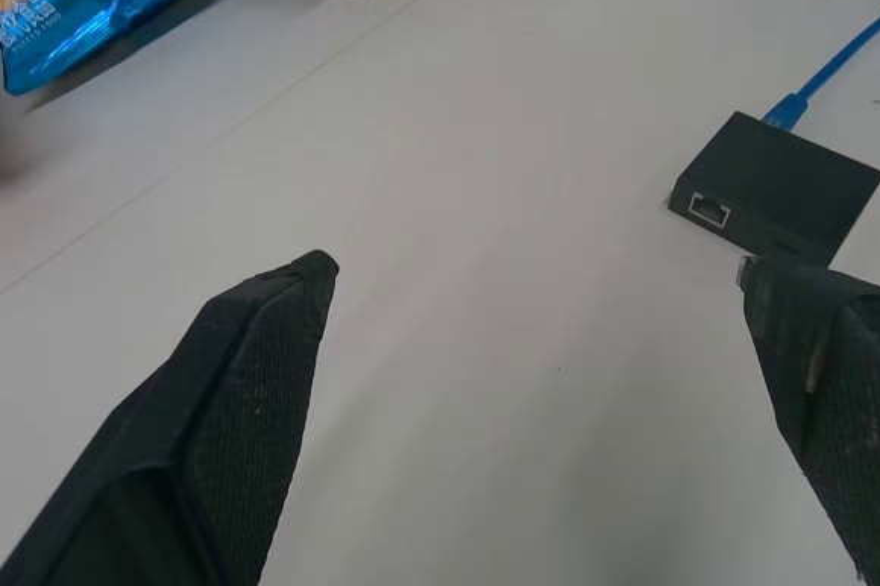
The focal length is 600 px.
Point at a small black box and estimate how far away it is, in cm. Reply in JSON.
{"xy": [774, 192], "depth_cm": 20.4}
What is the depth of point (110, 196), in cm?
25.8
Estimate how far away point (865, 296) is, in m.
0.073
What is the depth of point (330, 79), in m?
0.293
